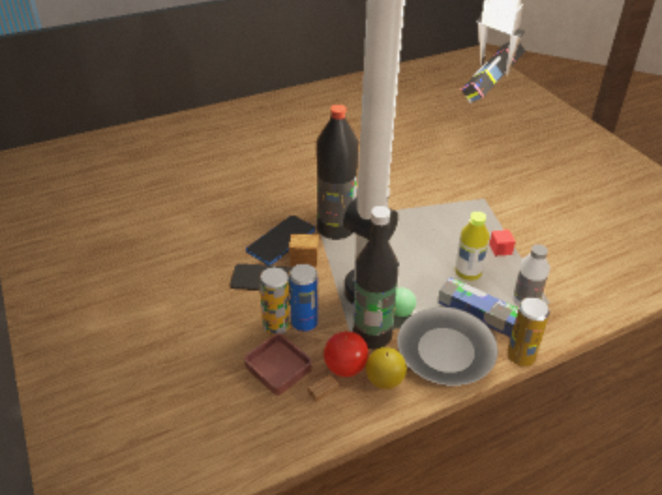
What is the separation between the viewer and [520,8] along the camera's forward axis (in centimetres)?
132.0

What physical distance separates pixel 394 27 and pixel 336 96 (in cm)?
101.6

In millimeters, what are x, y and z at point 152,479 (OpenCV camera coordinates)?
(-277, 360, 1088)

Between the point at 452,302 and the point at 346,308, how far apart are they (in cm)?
21.2

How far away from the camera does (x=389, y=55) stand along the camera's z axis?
1.011 metres

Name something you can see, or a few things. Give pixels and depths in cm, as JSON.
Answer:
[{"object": "bottle", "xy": [473, 248], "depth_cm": 135.6}, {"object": "phone", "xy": [278, 240], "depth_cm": 149.3}, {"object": "box", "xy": [490, 74], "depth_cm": 143.1}, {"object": "can", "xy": [527, 332], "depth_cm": 118.6}]

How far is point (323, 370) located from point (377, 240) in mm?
276

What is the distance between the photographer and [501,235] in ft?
4.798

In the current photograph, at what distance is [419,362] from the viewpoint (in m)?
1.244

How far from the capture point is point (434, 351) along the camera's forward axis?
1271 millimetres

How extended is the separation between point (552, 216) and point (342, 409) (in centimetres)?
72.7

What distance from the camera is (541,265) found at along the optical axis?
1288 millimetres

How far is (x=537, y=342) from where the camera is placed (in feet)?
3.947

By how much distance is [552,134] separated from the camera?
1.845 metres

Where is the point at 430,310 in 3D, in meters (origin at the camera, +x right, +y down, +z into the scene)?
(0.196, 0.122, 1.327)
